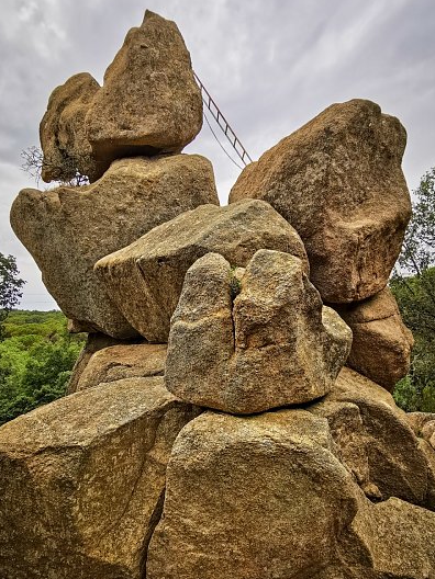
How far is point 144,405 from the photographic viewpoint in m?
6.55

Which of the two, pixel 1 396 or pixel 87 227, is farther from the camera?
pixel 1 396

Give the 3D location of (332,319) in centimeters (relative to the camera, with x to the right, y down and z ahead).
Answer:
(224, 60, 748)

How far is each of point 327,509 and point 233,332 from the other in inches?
111

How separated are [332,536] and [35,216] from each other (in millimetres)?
11076

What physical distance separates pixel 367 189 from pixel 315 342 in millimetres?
5309

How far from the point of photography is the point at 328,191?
9.34 metres

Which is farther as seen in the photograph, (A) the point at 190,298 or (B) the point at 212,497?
(A) the point at 190,298

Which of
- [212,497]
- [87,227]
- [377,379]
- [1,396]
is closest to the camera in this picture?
[212,497]

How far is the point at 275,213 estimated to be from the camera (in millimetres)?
8600

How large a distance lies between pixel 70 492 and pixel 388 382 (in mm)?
7788

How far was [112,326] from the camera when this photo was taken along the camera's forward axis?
10855mm

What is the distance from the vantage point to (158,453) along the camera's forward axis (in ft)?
20.5

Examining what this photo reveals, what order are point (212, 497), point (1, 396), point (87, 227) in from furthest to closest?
point (1, 396)
point (87, 227)
point (212, 497)

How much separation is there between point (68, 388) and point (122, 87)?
9.73 meters

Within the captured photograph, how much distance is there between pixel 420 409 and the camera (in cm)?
2090

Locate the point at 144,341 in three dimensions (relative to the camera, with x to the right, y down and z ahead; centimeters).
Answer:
(-201, 145, 1069)

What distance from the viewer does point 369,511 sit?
233 inches

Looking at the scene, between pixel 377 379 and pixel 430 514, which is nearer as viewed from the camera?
pixel 430 514

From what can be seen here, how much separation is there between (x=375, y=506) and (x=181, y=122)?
12.3m

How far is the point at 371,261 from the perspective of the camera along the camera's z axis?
978 centimetres

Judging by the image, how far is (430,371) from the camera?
18.9 meters

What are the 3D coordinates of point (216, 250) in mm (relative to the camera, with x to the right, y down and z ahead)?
(-6, -757, 7775)
